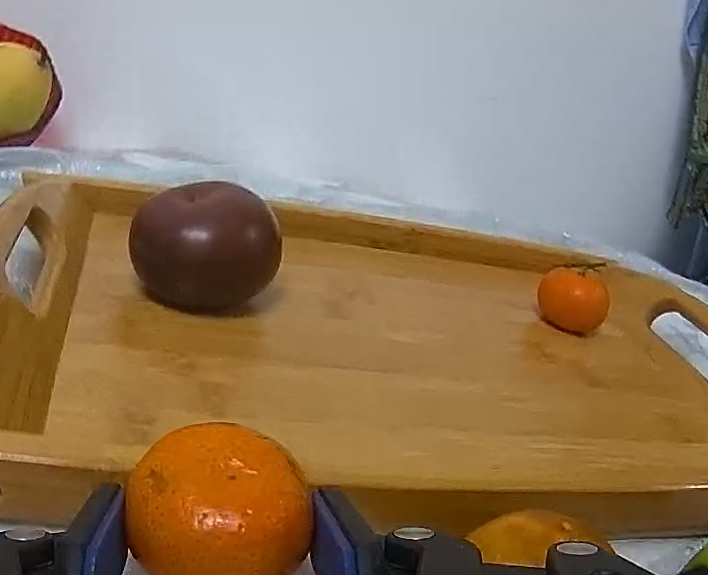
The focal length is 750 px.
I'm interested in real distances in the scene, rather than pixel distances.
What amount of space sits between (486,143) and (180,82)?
336 millimetres

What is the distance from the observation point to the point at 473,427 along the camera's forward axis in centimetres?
27.9

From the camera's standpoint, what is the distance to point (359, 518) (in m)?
0.126

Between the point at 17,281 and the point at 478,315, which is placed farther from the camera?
the point at 478,315

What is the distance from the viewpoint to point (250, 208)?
0.317 metres

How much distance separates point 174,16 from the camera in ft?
2.238

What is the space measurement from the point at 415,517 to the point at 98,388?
0.376ft

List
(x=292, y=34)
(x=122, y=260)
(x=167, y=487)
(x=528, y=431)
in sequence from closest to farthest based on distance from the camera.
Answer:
1. (x=167, y=487)
2. (x=528, y=431)
3. (x=122, y=260)
4. (x=292, y=34)

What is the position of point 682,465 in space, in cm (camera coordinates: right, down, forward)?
(14.2, 7.2, 29.0)

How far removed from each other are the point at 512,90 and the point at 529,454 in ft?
1.979

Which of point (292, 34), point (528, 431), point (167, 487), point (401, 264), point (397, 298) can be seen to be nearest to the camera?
point (167, 487)

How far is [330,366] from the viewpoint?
0.975 ft

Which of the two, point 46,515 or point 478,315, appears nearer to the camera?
point 46,515

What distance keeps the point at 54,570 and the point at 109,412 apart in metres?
0.138

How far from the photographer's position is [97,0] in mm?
657

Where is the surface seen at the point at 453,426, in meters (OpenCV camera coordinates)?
(0.038, 0.052, 0.277)

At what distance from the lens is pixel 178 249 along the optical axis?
298 mm

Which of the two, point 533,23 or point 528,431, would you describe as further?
point 533,23

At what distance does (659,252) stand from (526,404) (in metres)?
0.688

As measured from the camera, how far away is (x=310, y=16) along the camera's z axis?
0.715m

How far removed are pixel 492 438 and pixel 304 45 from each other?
0.549 m

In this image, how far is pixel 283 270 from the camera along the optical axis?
0.380 m

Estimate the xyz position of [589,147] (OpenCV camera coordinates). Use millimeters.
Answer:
(281, -164, 843)
